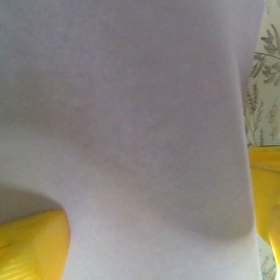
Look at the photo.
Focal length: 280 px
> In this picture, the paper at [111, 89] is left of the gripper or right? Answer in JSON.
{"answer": "left"}
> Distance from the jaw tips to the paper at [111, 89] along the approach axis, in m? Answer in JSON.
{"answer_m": 0.016}
